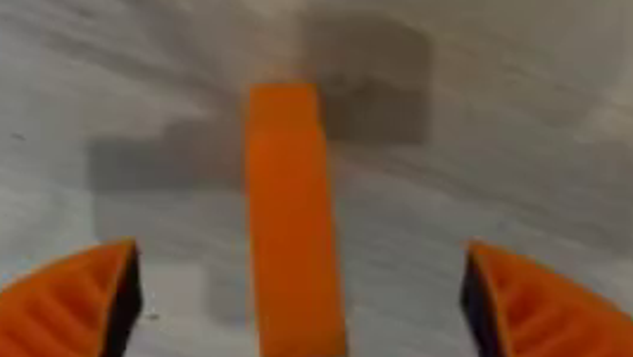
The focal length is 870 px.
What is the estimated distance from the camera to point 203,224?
0.918ft

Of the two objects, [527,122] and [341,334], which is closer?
[341,334]

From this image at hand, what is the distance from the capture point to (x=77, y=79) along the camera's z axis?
0.259 meters

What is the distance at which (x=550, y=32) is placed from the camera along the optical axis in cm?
26.4

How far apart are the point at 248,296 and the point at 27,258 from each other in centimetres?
7.4

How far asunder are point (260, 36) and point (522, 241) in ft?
0.361

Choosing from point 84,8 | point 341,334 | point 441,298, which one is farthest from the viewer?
point 441,298

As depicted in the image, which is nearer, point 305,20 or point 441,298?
point 305,20

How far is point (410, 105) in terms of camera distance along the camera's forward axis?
26.9 cm

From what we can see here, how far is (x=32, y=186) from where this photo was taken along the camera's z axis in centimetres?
27.0

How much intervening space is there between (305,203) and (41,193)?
109 millimetres

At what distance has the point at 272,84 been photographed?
260 millimetres

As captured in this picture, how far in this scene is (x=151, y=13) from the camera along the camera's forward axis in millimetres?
253

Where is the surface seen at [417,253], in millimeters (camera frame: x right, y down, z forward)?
(33, 25, 290)

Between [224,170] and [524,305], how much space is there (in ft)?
0.385

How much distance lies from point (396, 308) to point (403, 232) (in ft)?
0.095

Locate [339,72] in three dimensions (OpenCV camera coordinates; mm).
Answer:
(7, -32, 264)

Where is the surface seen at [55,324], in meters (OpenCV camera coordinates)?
(-0.054, 0.030, 0.177)

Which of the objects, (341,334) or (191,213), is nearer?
(341,334)

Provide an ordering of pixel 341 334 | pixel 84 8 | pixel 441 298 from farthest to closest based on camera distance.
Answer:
1. pixel 441 298
2. pixel 84 8
3. pixel 341 334

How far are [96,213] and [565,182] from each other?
0.150 metres

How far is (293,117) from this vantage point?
22.9 cm

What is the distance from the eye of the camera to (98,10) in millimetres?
251
